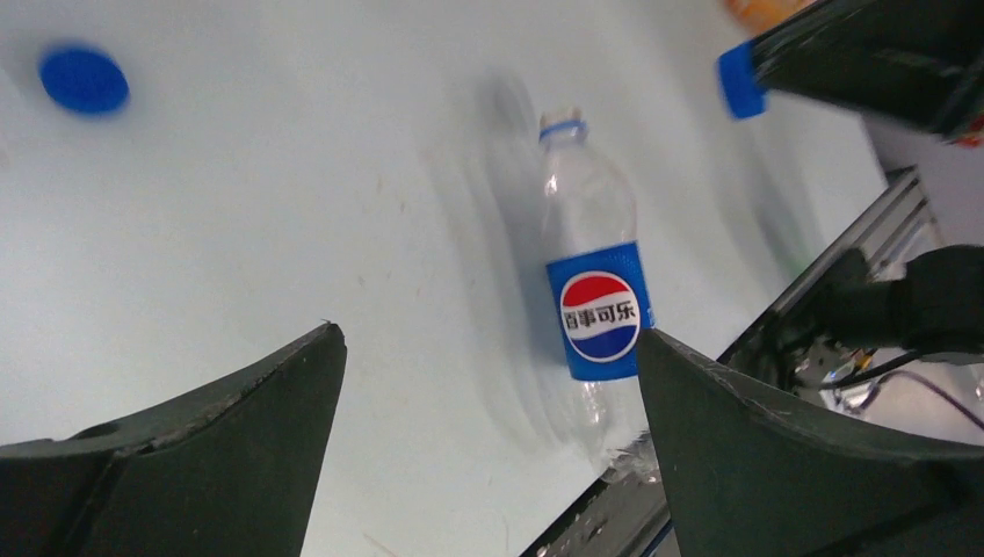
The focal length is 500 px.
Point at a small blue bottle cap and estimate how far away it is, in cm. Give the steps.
Pixel: (84, 80)
Edge pixels: (84, 46), (84, 114)
Size in pixels = 114 − 46 = 68 px
Physical size ≈ 3.1 cm
Distance = focal length × physical size ÷ size in pixels = 500 × 3.1 ÷ 68 = 22.8 cm
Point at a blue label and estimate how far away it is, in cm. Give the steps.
Pixel: (595, 279)
Edge pixels: (590, 252), (619, 377)
Size in pixels = √((619 − 590)² + (377 − 252)²) = 128 px
Physical size ≈ 7.9 cm
Distance = focal length × physical size ÷ size in pixels = 500 × 7.9 ÷ 128 = 30.9 cm
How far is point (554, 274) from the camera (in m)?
0.326
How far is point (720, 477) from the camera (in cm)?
9.3
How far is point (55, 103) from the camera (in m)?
0.222
